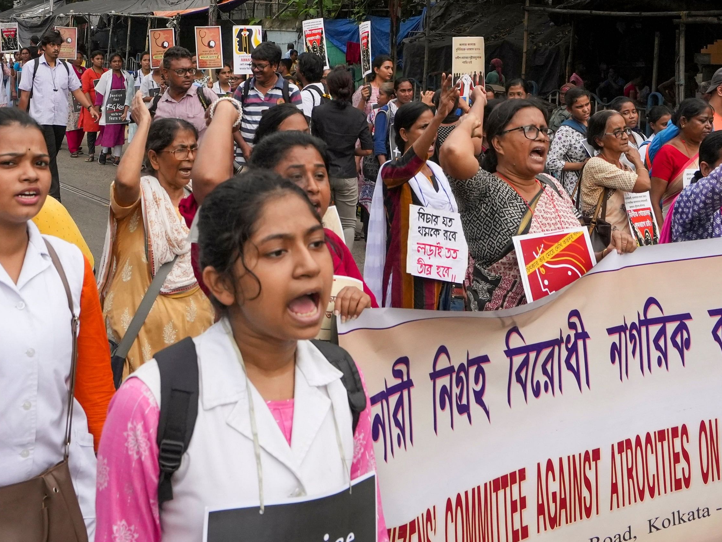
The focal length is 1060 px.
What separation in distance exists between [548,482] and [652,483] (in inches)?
20.0

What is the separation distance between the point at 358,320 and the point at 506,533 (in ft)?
2.89

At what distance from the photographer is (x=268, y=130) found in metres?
4.27

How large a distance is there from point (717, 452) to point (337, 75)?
6466 millimetres

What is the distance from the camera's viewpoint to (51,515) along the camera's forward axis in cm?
245

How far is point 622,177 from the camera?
21.1ft

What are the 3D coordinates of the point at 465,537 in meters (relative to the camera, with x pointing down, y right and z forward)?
(0.79, 0.31, 3.15)

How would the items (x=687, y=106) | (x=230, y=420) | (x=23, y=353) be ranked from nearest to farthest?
(x=230, y=420) → (x=23, y=353) → (x=687, y=106)

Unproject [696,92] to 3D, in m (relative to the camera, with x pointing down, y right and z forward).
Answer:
(-2.42, 4.56, 14.82)

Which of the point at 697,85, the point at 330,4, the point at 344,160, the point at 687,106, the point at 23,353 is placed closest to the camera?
the point at 23,353

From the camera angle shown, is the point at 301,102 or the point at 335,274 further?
the point at 301,102

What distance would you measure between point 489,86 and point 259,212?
11822 mm

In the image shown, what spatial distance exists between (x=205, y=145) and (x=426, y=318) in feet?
2.97

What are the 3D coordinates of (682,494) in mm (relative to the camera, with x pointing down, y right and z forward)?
(787, 1128, 3766)

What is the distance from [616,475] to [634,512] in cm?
16

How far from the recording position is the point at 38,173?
2593 millimetres

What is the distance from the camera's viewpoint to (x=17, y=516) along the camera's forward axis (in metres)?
2.41

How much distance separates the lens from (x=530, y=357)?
336cm

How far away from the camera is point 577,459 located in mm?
3478

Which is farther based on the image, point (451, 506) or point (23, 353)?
point (451, 506)

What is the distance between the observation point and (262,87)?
1001 cm

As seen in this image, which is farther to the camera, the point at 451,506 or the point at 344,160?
the point at 344,160

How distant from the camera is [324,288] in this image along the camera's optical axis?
195 centimetres
